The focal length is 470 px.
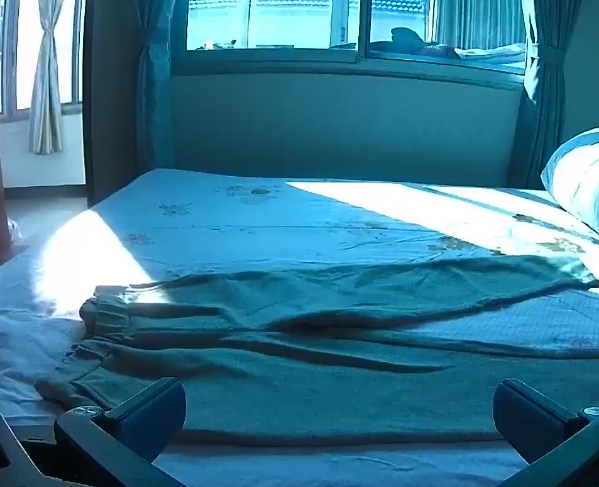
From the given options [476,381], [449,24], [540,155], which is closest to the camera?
[476,381]

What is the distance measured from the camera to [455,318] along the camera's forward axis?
25.79 inches

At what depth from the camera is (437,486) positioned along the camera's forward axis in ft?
1.154

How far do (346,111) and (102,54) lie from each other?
44.51 inches

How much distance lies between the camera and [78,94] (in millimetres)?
3416

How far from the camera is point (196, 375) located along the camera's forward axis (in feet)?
1.669

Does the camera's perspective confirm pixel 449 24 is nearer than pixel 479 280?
No

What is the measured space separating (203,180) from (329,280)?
0.892 m

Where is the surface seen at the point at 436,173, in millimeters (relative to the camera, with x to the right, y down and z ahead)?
(599, -311, 2000)

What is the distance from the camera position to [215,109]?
1951 mm

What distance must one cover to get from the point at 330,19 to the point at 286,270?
171.2 centimetres

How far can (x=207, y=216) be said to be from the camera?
3.764 feet

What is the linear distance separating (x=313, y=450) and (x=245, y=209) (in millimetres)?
870

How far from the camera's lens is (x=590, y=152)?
114.6 cm

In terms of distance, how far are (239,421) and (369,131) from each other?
1.701 m

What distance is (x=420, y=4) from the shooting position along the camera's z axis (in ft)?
9.634

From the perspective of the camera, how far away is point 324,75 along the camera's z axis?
191.8 centimetres

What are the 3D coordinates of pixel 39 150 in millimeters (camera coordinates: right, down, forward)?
(-2157, -791, 3423)

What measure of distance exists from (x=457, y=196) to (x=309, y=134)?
2.629ft

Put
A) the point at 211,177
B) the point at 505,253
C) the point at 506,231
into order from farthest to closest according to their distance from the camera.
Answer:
the point at 211,177
the point at 506,231
the point at 505,253

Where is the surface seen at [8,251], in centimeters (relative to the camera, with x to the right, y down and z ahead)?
(-170.1, 2.3, 236.5)

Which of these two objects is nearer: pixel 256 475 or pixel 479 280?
pixel 256 475

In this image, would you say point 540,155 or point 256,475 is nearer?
point 256,475
